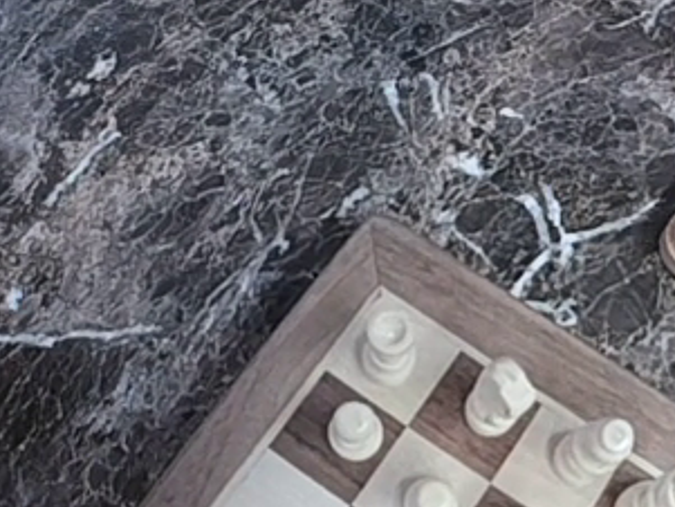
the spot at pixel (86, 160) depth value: 30.5 cm
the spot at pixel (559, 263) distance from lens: 27.5 cm
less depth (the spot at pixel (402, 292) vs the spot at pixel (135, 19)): the spot at pixel (402, 292)
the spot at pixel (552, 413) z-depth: 22.8 cm
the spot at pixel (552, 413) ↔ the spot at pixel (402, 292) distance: 6.2 cm
